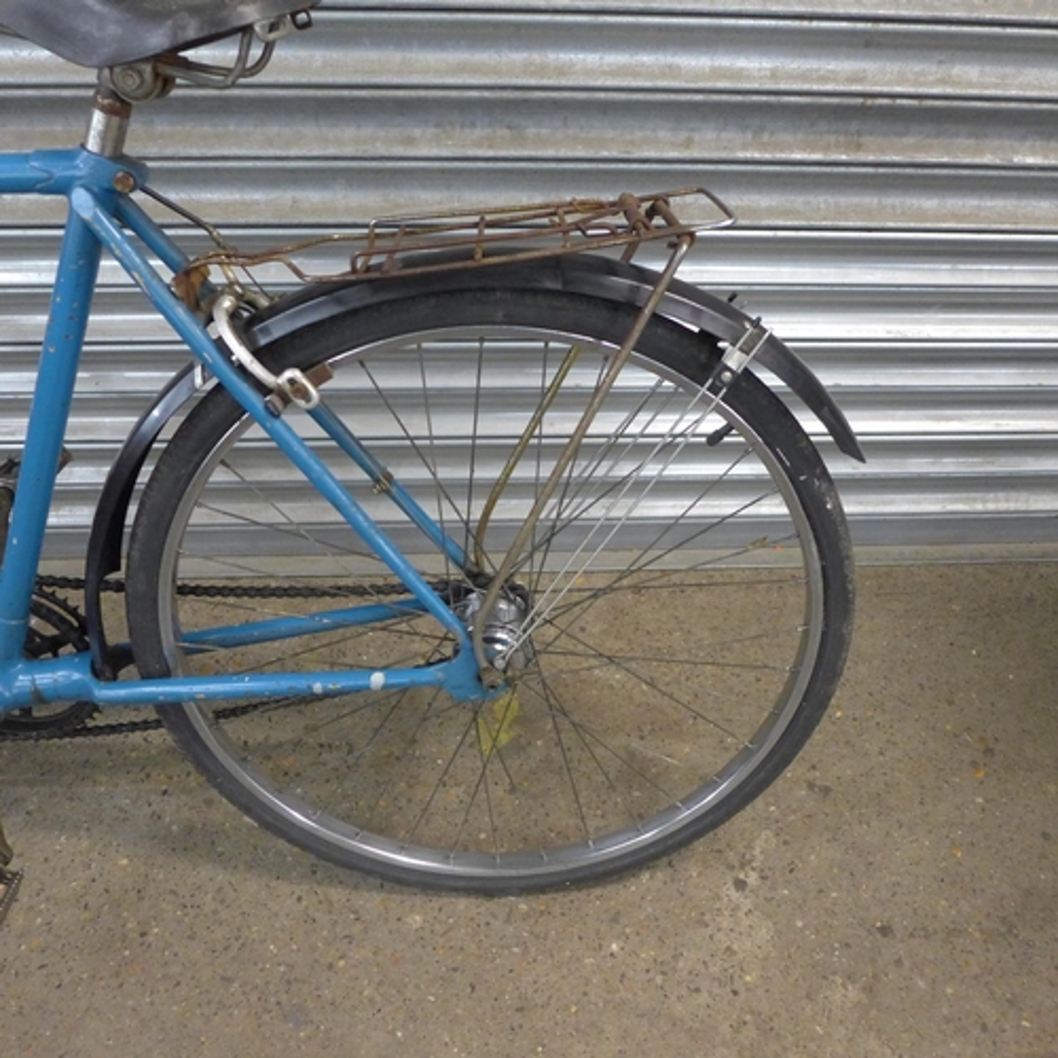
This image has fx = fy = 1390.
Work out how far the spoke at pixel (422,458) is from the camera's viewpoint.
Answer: 141.7cm.
